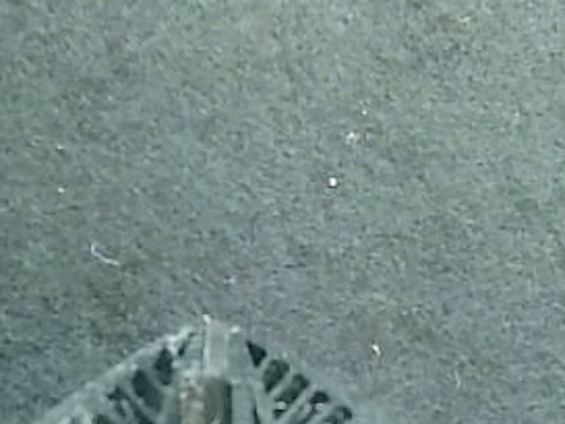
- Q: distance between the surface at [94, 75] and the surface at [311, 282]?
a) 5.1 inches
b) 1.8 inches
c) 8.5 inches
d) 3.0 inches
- b) 1.8 inches
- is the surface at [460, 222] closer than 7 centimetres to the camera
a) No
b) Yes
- a) No
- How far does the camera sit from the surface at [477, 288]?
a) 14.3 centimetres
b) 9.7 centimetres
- a) 14.3 centimetres
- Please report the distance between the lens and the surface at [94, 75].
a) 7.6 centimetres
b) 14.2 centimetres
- b) 14.2 centimetres
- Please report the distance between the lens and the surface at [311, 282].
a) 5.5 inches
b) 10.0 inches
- a) 5.5 inches
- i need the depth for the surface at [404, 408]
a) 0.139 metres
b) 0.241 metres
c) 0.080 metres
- a) 0.139 metres
